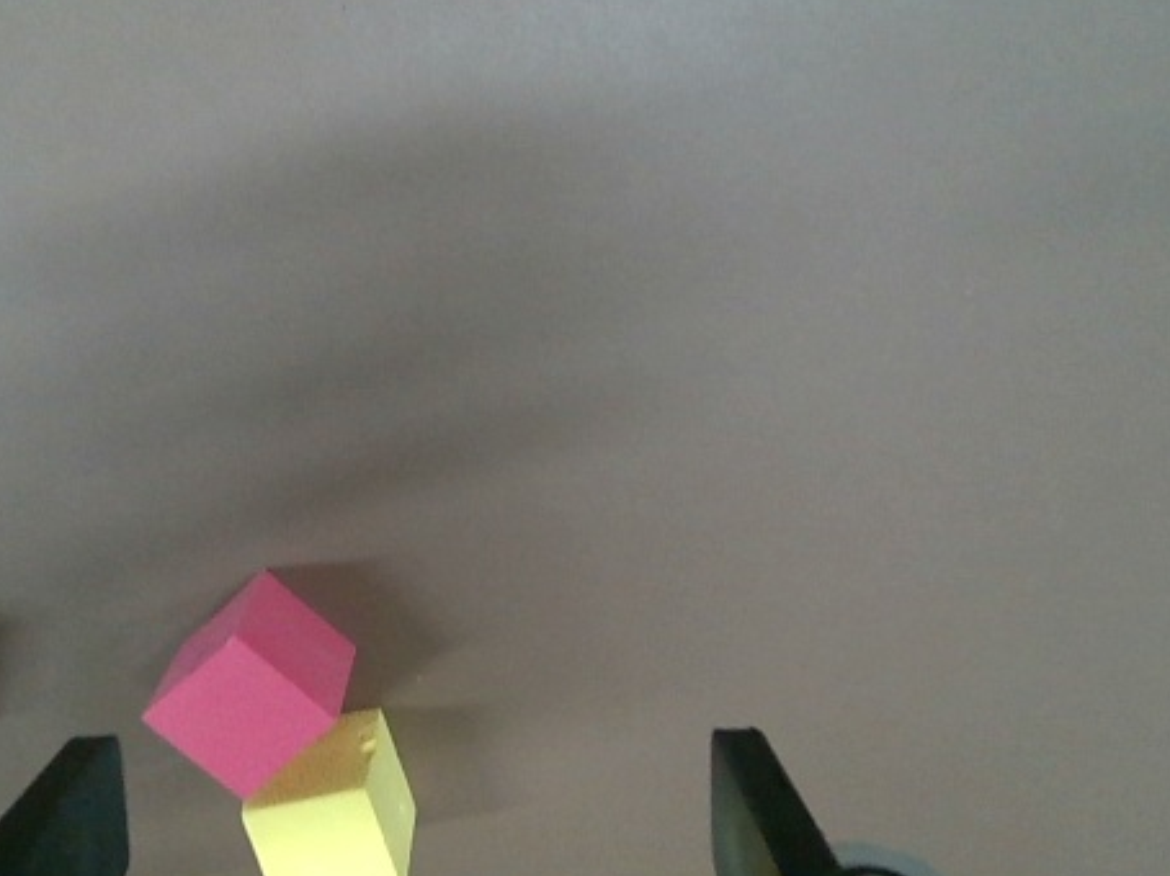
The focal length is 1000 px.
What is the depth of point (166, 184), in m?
0.410
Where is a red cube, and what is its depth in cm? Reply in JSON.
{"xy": [251, 681], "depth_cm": 41.3}
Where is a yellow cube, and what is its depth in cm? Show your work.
Location: (331, 815)
Edge pixels: (253, 848), (410, 795)
Apparent size = sqrt((410 - 253)**2 + (848 - 795)**2) = 166 px
Real size ~ 7.7 cm
Depth = focal length * real size / apparent size = 1000 * 7.7 / 166 = 46.4 cm
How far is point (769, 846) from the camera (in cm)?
11.7
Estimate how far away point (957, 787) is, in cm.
48.9
